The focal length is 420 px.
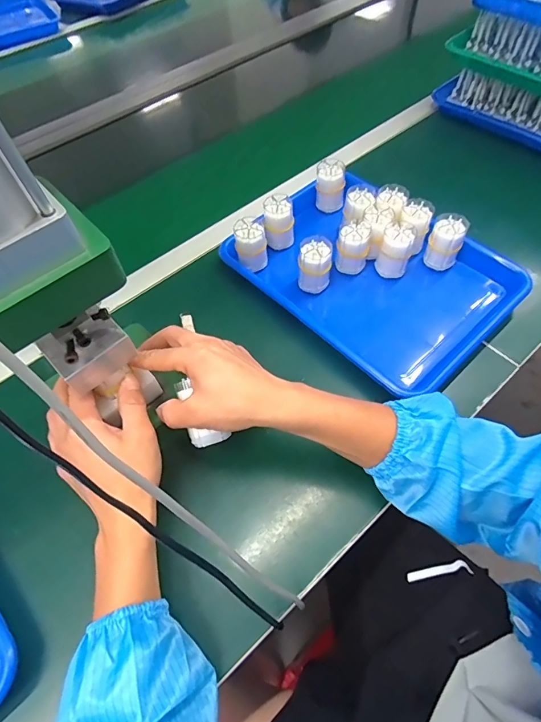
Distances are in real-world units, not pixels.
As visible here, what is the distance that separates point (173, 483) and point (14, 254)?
260 mm

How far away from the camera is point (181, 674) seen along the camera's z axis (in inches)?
11.36

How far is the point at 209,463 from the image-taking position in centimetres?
43.4

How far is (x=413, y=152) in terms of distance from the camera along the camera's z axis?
845mm

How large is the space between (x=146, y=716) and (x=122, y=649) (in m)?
0.041

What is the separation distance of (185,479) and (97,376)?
134 mm

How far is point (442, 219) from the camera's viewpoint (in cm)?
51.0

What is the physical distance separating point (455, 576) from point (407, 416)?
25.0 centimetres

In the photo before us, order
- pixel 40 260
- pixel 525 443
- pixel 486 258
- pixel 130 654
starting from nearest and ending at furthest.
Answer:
pixel 40 260 → pixel 130 654 → pixel 525 443 → pixel 486 258

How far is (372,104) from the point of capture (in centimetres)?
146.4

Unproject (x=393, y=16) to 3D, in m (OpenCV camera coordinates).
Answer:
(0.602, -1.682, 2.030)

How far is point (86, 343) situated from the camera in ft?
1.028

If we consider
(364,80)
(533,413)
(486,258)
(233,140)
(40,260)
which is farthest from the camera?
(233,140)

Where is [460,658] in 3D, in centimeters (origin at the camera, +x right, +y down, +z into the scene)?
(19.9, 31.1, 43.5)

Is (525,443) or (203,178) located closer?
(525,443)

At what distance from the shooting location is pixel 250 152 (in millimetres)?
1842

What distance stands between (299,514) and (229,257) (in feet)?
1.085

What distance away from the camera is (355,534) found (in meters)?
0.385

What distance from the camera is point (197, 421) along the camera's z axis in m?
0.342

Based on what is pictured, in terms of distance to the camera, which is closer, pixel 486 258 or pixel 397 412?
pixel 397 412

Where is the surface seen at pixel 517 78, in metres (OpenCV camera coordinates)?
(0.383, -0.437, 0.644)

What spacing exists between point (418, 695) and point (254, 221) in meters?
0.559

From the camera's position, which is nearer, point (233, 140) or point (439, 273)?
point (439, 273)
